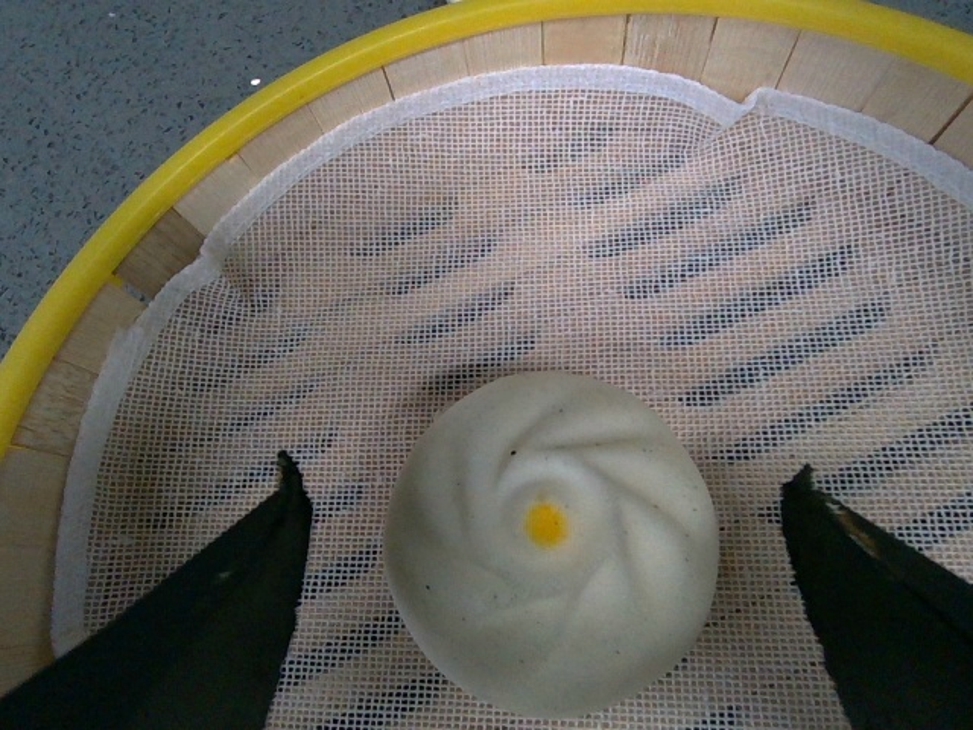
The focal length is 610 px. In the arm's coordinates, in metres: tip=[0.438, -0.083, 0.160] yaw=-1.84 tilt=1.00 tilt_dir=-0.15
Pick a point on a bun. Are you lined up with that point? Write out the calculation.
Bun: at (546, 549)
Spot straight below the gripper: (539, 501)
Error right in the picture ≈ 0.001 m
Error up in the picture ≈ -0.010 m
Picture right, in the arm's axes = (cos(yaw), sin(yaw)) = (cos(-1.84), sin(-1.84)) = (-0.266, -0.964)
Picture up, in the arm's axes = (-sin(yaw), cos(yaw)) = (0.964, -0.266)
Move = error right × picture right + error up × picture up = 0.001 × (-0.266, -0.964) + (-0.010) × (0.964, -0.266) = (-0.010, 0.002) m
Goal = tip + move = (0.438, -0.083) + (-0.010, 0.002) = (0.428, -0.081) m
Distance to move = √((-0.010)² + 0.002²) = 0.010 m
Lined up (within 0.02 m)? 0.010 < 0.02, so yes
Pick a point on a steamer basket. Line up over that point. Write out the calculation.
Steamer basket: at (169, 244)
Spot straight below the gripper: (539, 501)
Error right in the picture ≈ -0.073 m
Error up in the picture ≈ 0.051 m
Picture right, in the arm's axes = (cos(yaw), sin(yaw)) = (cos(-1.84), sin(-1.84)) = (-0.266, -0.964)
Picture up, in the arm's axes = (-sin(yaw), cos(yaw)) = (0.964, -0.266)
Move = error right × picture right + error up × picture up = -0.073 × (-0.266, -0.964) + 0.051 × (0.964, -0.266) = (0.069, 0.057) m
Goal = tip + move = (0.438, -0.083) + (0.069, 0.057) = (0.507, -0.026) m
Distance to move = √(0.069² + 0.057²) = 0.089 m
Lined up to begin with (within 0.02 m)? 0.089 ≥ 0.02, so no
